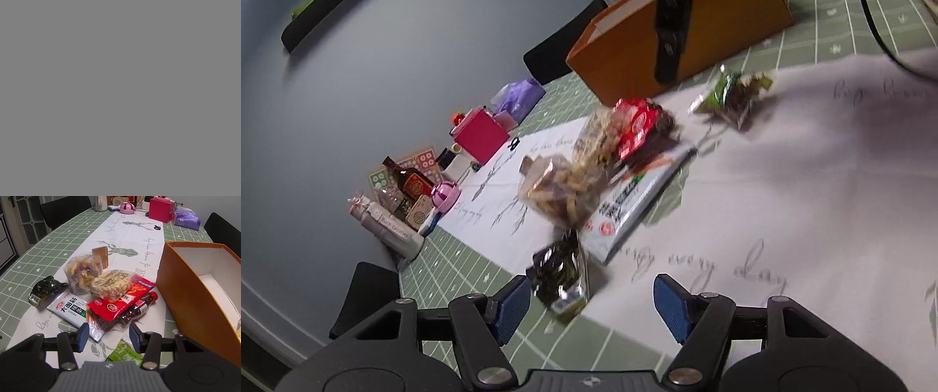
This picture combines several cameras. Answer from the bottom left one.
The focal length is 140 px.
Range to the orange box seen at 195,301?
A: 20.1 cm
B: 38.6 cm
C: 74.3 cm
A
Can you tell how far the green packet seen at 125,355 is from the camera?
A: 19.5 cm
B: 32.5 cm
A
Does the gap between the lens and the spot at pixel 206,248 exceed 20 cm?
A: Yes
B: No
A
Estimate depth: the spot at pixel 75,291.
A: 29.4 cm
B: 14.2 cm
A
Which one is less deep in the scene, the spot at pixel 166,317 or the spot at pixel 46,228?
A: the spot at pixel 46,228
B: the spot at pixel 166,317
B
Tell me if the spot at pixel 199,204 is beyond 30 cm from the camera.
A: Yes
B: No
A
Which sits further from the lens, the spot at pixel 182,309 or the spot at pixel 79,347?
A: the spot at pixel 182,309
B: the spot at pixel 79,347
A
